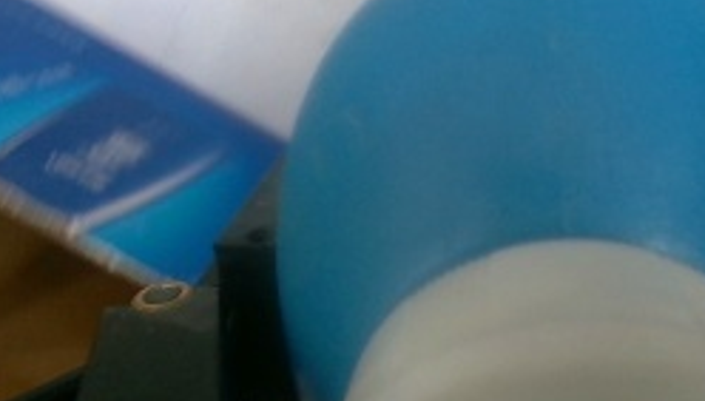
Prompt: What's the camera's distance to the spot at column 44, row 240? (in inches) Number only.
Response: 13.3

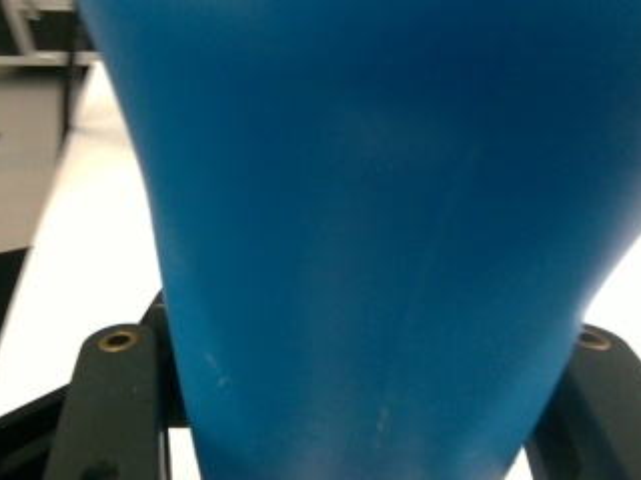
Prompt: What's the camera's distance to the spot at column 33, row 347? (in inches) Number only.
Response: 8.6

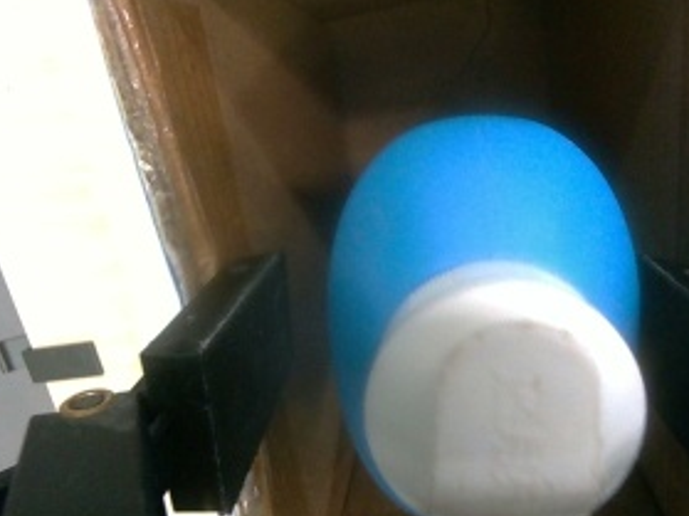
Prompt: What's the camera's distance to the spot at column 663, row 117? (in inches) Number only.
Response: 4.3

